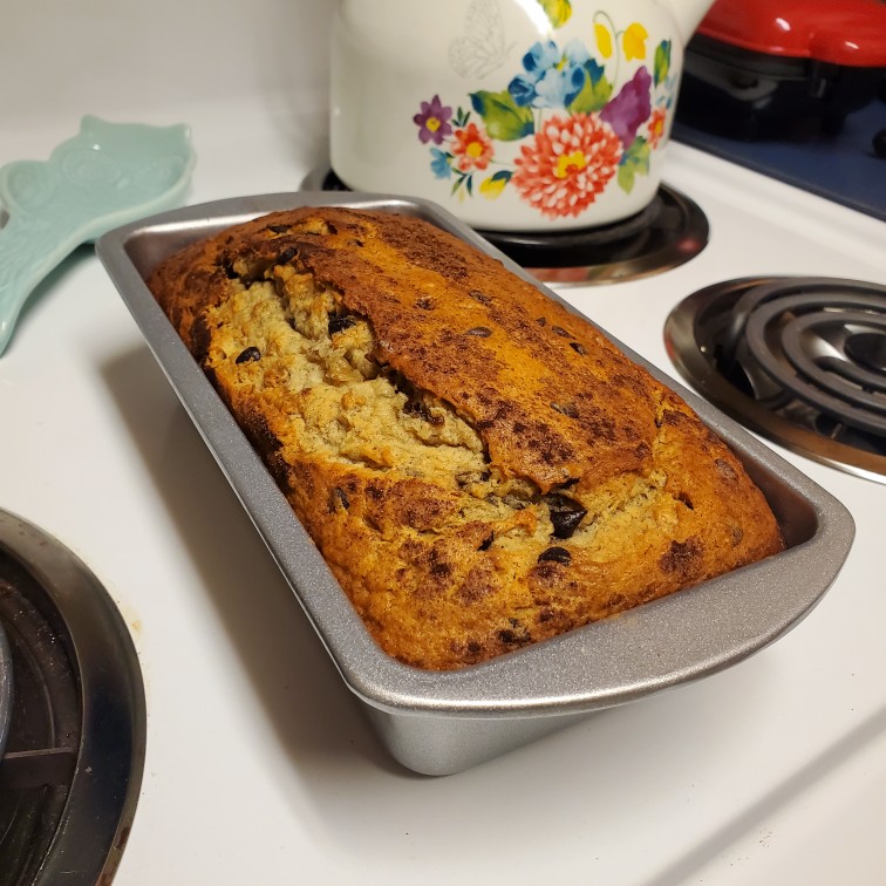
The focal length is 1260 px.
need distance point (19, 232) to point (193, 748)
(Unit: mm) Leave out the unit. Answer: 297
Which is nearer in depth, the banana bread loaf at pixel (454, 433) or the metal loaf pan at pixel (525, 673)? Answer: metal loaf pan
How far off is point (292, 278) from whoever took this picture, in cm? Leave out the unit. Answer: 45.1
